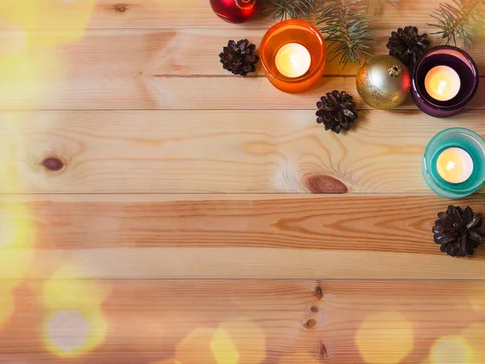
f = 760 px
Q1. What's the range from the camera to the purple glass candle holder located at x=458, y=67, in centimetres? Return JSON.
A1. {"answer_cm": 79.5}

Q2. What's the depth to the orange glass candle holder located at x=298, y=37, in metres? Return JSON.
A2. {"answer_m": 0.806}

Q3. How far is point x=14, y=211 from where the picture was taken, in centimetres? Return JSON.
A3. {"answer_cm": 81.9}

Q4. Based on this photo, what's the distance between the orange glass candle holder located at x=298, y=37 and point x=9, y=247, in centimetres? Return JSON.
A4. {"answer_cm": 38.2}

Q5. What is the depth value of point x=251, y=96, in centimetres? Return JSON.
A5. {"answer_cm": 82.6}

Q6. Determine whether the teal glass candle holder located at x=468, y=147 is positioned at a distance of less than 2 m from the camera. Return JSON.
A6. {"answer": true}

